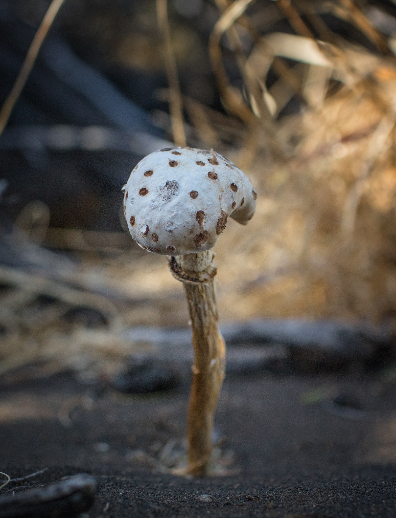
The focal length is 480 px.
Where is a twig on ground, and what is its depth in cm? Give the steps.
Pixel: (28, 476)
Opposite edges: (10, 481), (47, 468)
Span in pixels = sqrt((47 - 10)**2 + (481 - 468)**2) = 39 px
Physical span ~ 1.4 cm
Distance = focal length * physical span / span in pixels = 480 * 1.4 / 39 = 17.2 cm
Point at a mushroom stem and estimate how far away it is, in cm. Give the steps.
Pixel: (203, 359)
Opposite edges: (203, 252), (203, 476)
Span in pixels = 476 - 252 = 224 px
Physical span ~ 8.9 cm
Distance = focal length * physical span / span in pixels = 480 * 8.9 / 224 = 19.1 cm
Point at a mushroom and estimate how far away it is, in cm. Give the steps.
Pixel: (187, 238)
Opposite edges: (179, 147), (205, 474)
Span in pixels = sqrt((205 - 179)**2 + (474 - 147)**2) = 328 px
Physical span ~ 10.6 cm
Distance = focal length * physical span / span in pixels = 480 * 10.6 / 328 = 15.5 cm
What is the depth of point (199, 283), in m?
0.175
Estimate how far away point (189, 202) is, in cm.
14.8
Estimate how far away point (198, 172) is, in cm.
15.2
